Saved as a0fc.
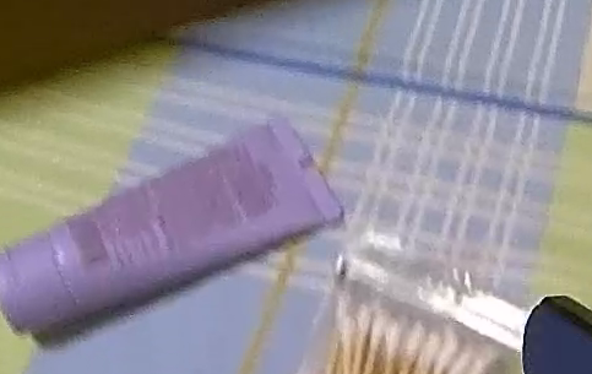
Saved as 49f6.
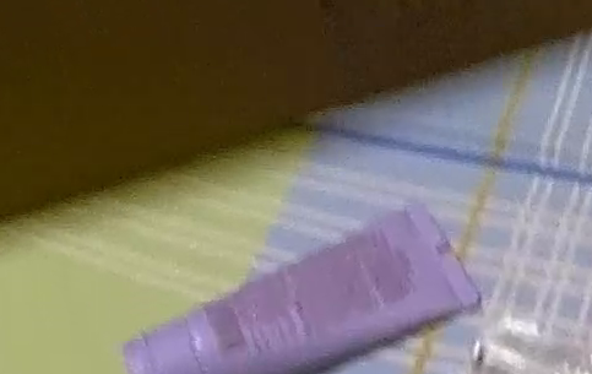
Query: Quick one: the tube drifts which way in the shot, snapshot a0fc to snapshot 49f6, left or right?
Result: right
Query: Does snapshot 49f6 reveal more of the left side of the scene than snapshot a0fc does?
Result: yes
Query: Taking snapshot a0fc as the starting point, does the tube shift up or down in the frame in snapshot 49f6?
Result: down
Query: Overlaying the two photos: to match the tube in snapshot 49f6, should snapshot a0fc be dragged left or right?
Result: right
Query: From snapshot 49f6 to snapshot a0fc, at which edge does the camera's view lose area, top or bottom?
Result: top
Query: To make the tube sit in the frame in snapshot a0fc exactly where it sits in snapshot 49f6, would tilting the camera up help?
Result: yes
